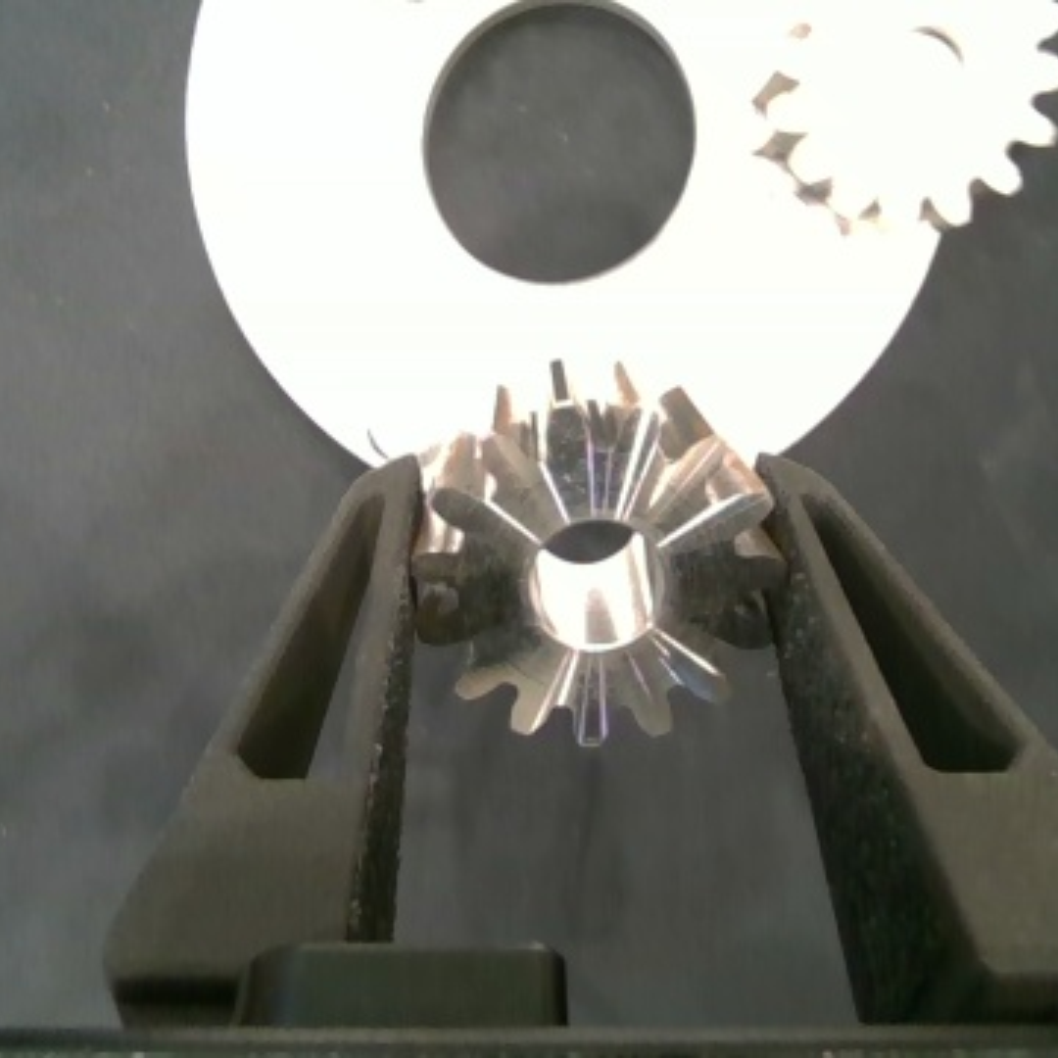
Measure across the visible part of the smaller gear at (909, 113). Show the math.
Actual span: about 4.0 cm
Edges: (762, 113), (1038, 113)
Span in pixels = 1038 - 762 = 276 px
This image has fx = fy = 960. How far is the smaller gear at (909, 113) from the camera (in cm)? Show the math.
Depth = focal length * actual span / span in pixels = 960 * 4.0 / 276 = 13.9 cm
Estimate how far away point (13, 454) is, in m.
0.20
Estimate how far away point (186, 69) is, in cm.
18.1
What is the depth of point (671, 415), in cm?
10.4
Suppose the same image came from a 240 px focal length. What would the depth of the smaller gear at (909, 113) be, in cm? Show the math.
Depth = focal length * actual span / span in pixels = 240 * 4.0 / 276 = 3.5 cm
